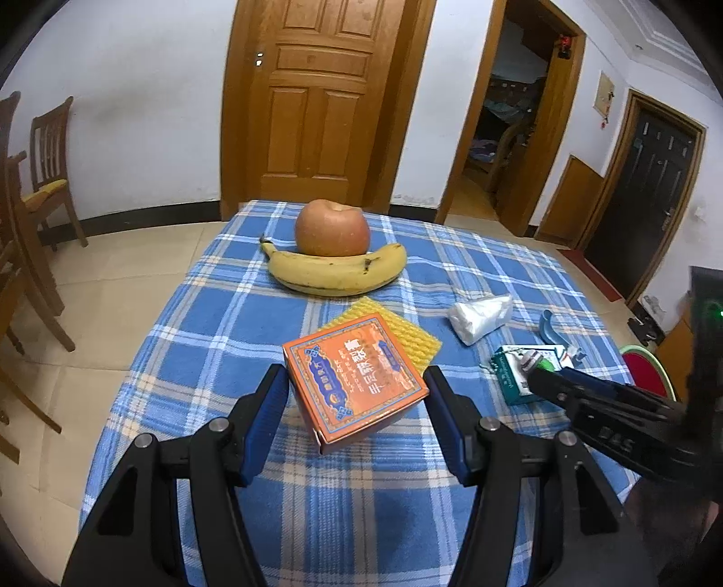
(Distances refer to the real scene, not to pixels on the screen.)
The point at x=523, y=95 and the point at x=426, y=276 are 151.5 inches apart.
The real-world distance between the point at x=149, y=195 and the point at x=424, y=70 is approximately 64.8 inches.
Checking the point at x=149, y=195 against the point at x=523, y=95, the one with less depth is the point at x=149, y=195.
